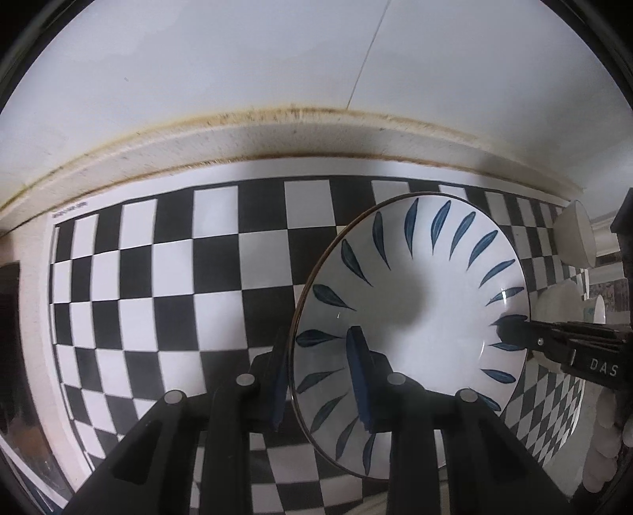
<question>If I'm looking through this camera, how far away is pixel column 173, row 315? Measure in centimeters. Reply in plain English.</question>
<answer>Along the camera's viewing axis, pixel column 173, row 315 is 16.9 cm out.</answer>
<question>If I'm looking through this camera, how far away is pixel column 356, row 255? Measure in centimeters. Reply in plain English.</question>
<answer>Along the camera's viewing axis, pixel column 356, row 255 is 13.5 cm out.</answer>
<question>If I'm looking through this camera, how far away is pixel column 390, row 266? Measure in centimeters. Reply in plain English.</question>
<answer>Along the camera's viewing axis, pixel column 390, row 266 is 14.6 cm out.</answer>
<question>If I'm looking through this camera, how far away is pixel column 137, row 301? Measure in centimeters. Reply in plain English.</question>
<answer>Along the camera's viewing axis, pixel column 137, row 301 is 16.6 cm out.</answer>
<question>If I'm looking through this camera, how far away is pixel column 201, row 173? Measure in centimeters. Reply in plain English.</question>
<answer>Along the camera's viewing axis, pixel column 201, row 173 is 19.2 cm out.</answer>
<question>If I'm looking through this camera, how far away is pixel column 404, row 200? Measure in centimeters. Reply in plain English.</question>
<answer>Along the camera's viewing axis, pixel column 404, row 200 is 13.6 cm out.</answer>
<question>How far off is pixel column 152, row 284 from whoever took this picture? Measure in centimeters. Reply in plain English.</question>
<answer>Pixel column 152, row 284 is at a depth of 17.0 cm.</answer>
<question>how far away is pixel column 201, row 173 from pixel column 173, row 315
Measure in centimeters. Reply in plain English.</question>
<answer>Pixel column 173, row 315 and pixel column 201, row 173 are 12.7 cm apart.</answer>
